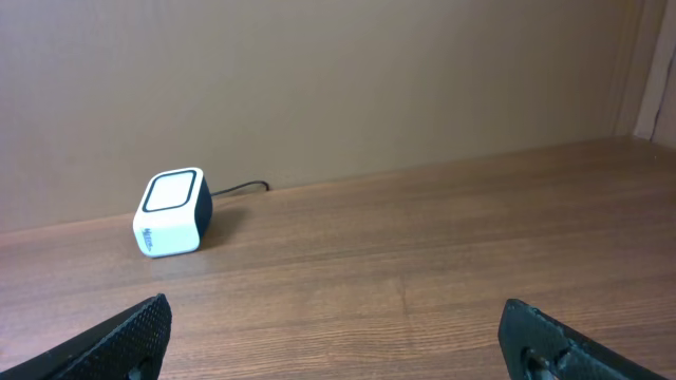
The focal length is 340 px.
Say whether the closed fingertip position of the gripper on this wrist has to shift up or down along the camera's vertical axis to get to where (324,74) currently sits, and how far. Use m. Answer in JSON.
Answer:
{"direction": "up", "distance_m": 0.216}

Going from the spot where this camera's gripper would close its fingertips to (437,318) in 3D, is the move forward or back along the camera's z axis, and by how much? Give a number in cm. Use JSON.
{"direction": "forward", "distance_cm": 21.6}

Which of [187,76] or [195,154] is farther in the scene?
[195,154]

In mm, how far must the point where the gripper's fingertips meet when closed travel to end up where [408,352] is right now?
225

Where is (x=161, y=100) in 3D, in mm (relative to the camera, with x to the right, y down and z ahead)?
(-285, -144, 559)

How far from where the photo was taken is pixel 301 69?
1.773 ft

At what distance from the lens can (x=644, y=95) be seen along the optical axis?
0.559 meters

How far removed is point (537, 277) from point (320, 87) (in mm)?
400

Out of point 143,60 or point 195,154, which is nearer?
point 143,60

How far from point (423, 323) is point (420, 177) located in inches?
12.02

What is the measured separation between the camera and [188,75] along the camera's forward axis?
1.781 feet

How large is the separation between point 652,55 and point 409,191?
439 millimetres

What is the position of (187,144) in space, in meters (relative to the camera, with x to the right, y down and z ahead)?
(-0.256, -0.077, 0.593)

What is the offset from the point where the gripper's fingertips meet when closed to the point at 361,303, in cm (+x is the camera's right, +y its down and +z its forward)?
(2.7, 8.1, 24.9)

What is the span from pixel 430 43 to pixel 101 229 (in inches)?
25.07

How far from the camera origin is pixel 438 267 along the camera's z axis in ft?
1.220

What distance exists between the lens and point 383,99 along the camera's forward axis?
0.563m

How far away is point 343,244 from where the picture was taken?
440mm

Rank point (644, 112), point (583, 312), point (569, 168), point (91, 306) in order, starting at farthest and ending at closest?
1. point (644, 112)
2. point (569, 168)
3. point (91, 306)
4. point (583, 312)

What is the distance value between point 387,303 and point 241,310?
153 mm

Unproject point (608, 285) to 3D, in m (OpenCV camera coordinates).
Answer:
(0.253, 0.089, 0.313)

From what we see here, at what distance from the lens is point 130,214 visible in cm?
63.6

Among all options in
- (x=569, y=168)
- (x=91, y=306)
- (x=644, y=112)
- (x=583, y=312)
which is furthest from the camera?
(x=644, y=112)

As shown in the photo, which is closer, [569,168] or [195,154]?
[569,168]

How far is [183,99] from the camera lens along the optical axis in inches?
22.03

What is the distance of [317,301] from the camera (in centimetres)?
35.6

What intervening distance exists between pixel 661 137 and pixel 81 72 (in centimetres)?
93.3
